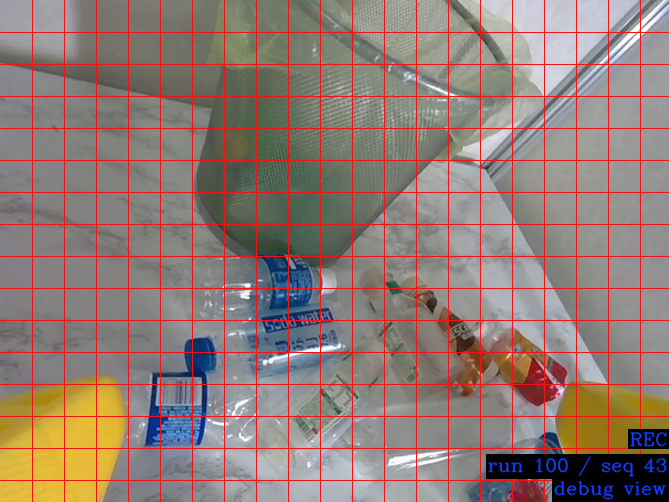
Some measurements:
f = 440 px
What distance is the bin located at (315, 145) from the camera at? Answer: ~36.3 cm.
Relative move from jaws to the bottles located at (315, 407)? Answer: Left: 2.2 cm, down: 21.8 cm, forward: 19.7 cm.
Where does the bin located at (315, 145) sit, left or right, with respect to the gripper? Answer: Left.
